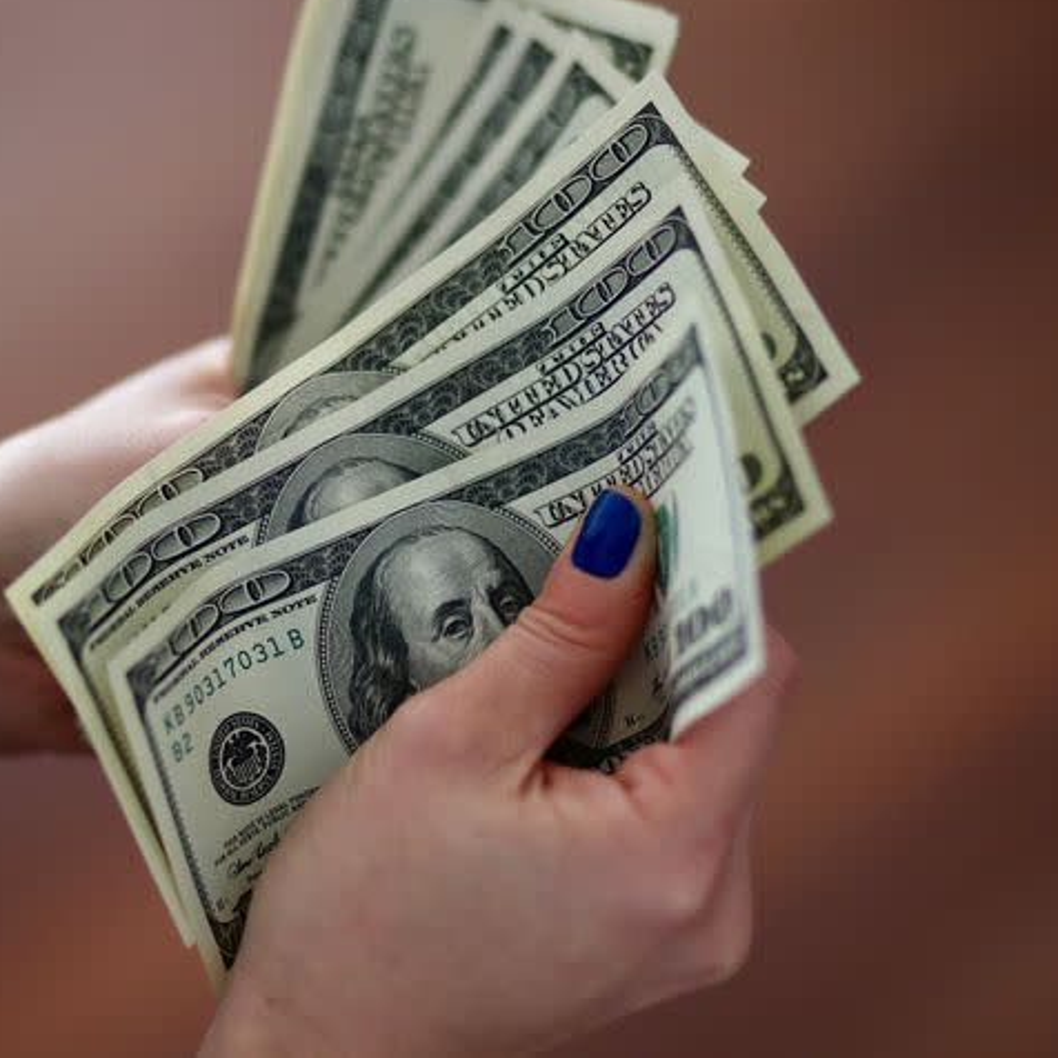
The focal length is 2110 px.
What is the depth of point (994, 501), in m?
0.50
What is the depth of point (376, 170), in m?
0.43
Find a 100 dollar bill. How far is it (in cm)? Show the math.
Location: (387, 343)
Edges: (41, 643), (681, 110)
Size in pixels = √((681 − 41)² + (643 − 110)²) = 833 px
True size ≈ 14.2 cm
Distance = focal length × true size / size in pixels = 2110 × 14.2 / 833 = 36.0 cm
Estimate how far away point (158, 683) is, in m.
0.36
